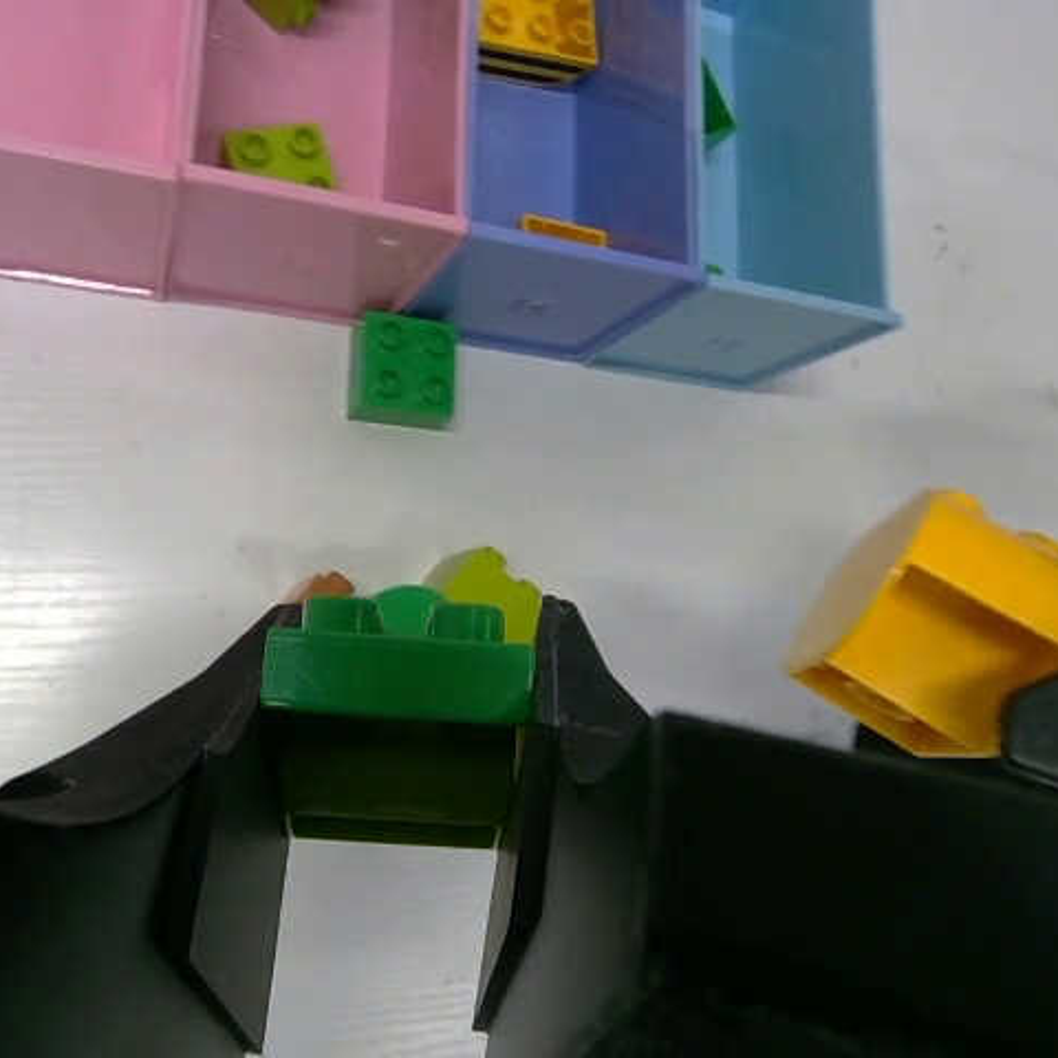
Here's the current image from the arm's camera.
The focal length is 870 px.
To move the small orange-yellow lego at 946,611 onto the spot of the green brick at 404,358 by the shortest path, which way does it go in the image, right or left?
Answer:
left
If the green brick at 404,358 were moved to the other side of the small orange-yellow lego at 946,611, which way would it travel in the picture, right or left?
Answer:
right
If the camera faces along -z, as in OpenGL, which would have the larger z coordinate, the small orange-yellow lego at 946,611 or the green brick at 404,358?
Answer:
the small orange-yellow lego
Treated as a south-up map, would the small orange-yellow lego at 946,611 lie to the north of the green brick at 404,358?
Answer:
yes
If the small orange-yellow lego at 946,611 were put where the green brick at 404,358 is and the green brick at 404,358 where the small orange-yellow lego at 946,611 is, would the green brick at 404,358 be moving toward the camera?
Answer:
yes
